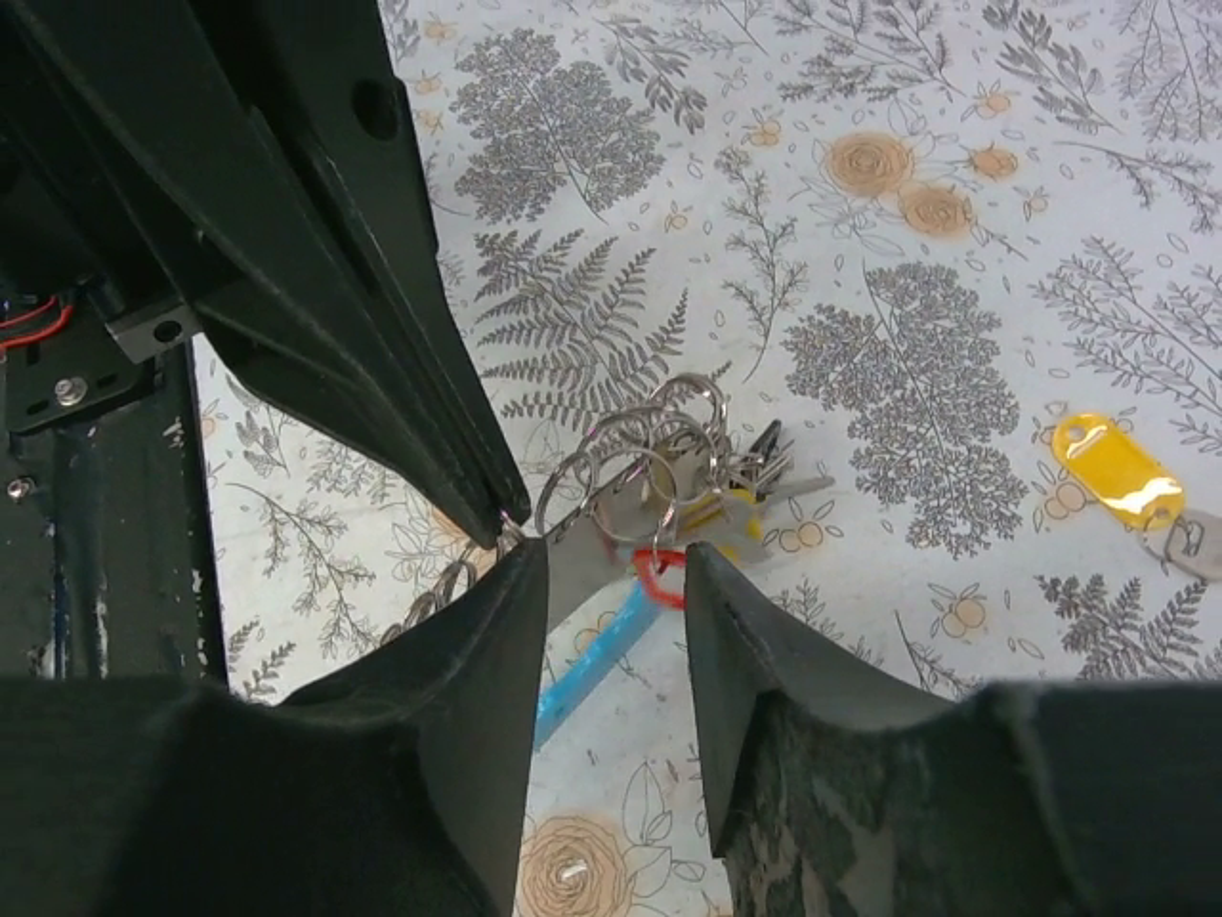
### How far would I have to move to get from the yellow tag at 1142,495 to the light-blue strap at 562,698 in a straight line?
Best guess: 21.5 centimetres.

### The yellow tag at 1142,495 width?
Around 2.1 centimetres, I'd say.

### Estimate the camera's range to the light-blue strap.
It's roughly 25.1 centimetres from the lens.

